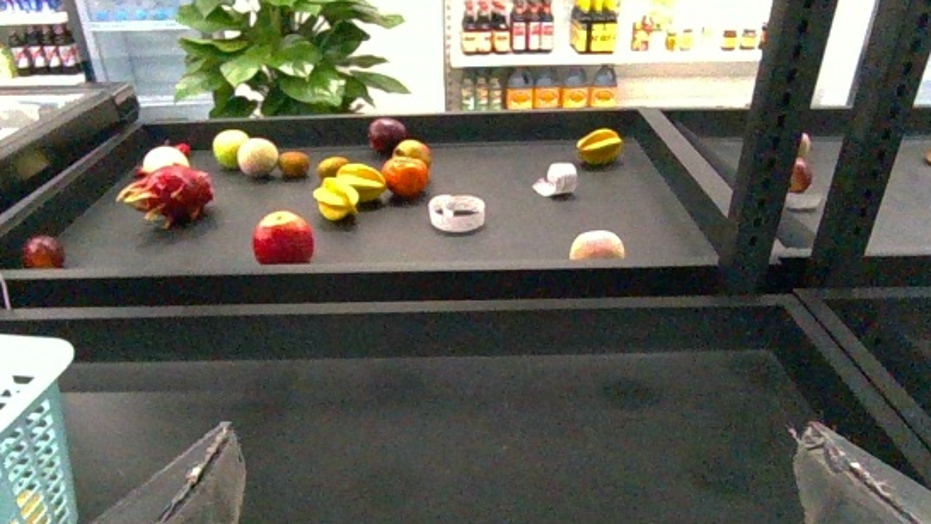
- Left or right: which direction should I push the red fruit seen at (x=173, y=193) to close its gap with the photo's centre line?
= right
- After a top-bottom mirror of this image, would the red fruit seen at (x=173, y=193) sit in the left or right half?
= left
